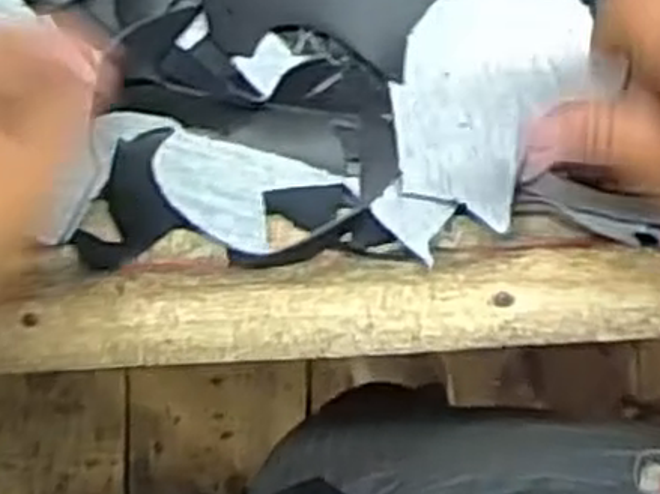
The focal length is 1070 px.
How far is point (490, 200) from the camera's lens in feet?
1.513

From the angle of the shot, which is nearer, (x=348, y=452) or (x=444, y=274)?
(x=444, y=274)

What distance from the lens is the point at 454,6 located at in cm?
49.0

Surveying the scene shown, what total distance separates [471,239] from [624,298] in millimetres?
71

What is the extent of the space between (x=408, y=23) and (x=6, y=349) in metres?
0.230

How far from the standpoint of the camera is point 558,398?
1336mm

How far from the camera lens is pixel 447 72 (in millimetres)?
482

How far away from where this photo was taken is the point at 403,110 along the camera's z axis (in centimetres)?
48.0

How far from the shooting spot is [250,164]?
0.478 meters

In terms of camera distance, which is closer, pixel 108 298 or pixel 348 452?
pixel 108 298

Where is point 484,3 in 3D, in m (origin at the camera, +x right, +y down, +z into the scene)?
(0.070, -0.111, 0.487)

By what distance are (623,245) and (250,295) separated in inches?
6.28

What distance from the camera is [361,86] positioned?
489 mm

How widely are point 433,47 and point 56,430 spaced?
98.6cm

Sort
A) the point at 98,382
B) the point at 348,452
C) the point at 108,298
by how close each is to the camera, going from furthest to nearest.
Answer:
the point at 98,382 > the point at 348,452 > the point at 108,298

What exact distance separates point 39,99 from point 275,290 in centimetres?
14.1

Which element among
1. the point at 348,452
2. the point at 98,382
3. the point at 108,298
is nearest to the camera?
the point at 108,298

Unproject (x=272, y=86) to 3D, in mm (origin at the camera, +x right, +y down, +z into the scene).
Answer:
(-26, -73, 484)

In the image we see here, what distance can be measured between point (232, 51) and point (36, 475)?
97.0cm

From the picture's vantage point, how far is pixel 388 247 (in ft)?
1.584

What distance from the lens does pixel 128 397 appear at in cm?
133.8

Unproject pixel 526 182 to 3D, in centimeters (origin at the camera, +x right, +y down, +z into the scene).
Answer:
(8.4, -2.8, 46.8)
